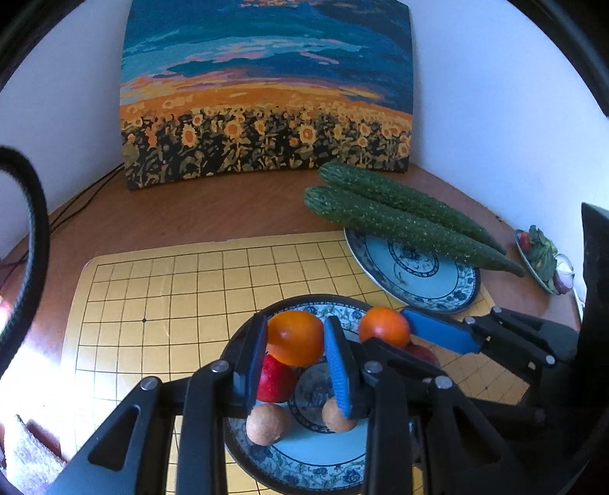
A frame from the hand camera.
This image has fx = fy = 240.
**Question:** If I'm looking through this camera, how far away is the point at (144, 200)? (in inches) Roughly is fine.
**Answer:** About 10 inches from the camera.

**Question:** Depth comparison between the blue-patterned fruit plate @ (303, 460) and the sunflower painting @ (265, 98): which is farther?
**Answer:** The sunflower painting is further.

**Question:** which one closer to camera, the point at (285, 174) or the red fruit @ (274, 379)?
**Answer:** The red fruit @ (274, 379) is closer to the camera.

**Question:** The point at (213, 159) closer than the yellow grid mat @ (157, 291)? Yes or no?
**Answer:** No.

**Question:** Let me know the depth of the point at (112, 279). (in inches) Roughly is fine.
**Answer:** 7 inches or so.

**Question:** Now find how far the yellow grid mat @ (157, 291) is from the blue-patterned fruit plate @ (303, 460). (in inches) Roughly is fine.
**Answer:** Just about 7 inches.

